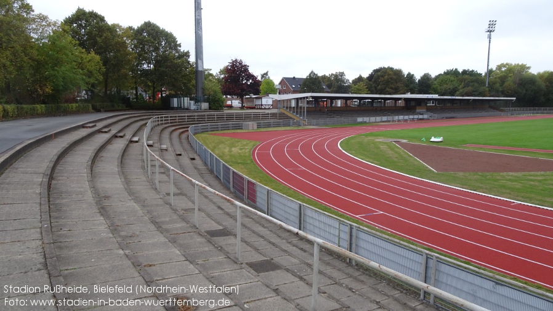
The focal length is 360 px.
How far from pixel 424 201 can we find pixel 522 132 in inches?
1560

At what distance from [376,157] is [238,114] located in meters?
30.0

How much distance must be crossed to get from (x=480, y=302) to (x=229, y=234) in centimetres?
503

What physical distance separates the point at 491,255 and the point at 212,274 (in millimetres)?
9237

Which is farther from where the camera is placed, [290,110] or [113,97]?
[290,110]

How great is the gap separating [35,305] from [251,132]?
139ft

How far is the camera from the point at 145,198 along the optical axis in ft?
34.9

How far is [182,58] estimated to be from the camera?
59.4 m

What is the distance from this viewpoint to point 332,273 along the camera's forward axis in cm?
669

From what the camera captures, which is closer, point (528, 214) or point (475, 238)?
point (475, 238)

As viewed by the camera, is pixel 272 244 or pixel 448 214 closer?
pixel 272 244

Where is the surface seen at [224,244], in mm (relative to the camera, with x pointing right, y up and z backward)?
(-1054, -1809, -7203)

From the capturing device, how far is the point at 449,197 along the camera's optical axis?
1697cm

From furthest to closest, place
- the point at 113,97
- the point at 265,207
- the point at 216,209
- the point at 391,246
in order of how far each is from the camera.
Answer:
the point at 113,97, the point at 265,207, the point at 216,209, the point at 391,246

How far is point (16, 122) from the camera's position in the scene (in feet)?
77.2

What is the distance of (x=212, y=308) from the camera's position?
4.40 meters

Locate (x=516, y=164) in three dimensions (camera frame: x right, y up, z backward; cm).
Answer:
(1652, -63, -2442)

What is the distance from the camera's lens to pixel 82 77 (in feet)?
130

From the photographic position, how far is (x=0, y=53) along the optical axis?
28.0 meters

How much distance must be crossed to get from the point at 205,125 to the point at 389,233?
109ft

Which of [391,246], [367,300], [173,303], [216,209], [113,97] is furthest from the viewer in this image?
[113,97]

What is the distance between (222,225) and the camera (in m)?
9.02

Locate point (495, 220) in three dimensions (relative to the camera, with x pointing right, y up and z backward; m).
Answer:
(8.41, -2.51, -13.66)
